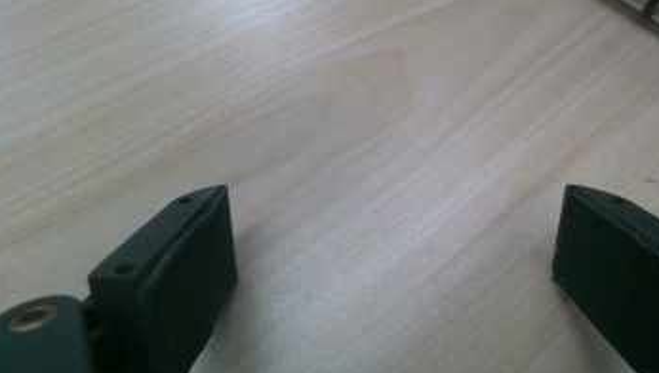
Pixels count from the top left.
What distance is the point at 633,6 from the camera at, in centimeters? 14.1
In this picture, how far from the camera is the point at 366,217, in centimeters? 11.2
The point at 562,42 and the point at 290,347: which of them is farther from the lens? point at 562,42
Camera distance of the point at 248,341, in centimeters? 9.9
